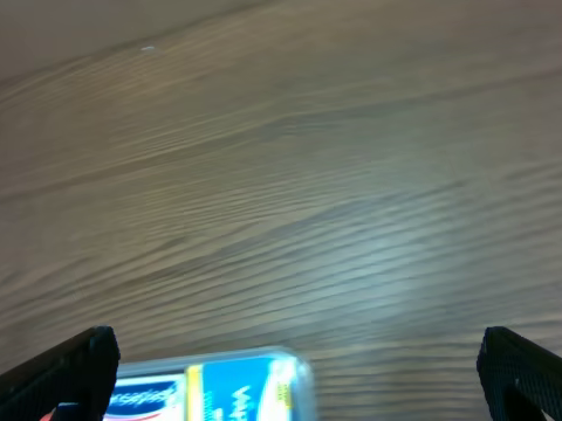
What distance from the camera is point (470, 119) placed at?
1.100ft

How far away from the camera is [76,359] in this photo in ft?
0.265

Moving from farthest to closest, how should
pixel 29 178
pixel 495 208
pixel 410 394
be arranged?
pixel 29 178, pixel 495 208, pixel 410 394

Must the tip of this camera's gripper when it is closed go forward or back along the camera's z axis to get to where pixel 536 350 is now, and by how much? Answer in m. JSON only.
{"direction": "back", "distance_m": 0.021}

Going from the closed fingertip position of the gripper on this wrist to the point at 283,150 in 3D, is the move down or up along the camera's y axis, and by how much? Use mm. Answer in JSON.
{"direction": "up", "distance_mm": 93}

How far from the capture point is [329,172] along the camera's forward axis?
0.354 metres

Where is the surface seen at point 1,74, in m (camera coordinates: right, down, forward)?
(-0.344, -0.168, 0.474)

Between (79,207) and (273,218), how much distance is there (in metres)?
0.217

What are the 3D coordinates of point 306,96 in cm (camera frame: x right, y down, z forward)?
(2.6, -11.6, 38.3)

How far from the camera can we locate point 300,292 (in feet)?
1.081

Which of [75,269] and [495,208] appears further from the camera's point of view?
[75,269]

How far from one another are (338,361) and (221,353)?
101 mm

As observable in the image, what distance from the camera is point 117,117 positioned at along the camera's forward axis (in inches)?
17.11

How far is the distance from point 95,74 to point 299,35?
0.251 metres

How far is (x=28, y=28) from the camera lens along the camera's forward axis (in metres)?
0.418

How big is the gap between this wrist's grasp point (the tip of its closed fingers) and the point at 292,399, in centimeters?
21.9

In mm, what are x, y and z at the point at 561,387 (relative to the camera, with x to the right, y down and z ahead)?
(49, 31, 64)

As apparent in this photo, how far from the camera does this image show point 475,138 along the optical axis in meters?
0.330

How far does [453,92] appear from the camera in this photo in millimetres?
346

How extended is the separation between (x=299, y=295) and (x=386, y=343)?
0.267ft

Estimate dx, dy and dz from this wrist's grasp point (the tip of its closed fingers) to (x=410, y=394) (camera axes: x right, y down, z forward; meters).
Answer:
(0.096, 0.107, 0.192)

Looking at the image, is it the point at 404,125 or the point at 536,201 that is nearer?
the point at 536,201

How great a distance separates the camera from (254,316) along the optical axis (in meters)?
0.333

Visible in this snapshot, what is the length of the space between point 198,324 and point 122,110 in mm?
258

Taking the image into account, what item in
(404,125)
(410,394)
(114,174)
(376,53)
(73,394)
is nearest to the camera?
(73,394)

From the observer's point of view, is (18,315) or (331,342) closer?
(331,342)

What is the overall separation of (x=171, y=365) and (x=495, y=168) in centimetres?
33.0
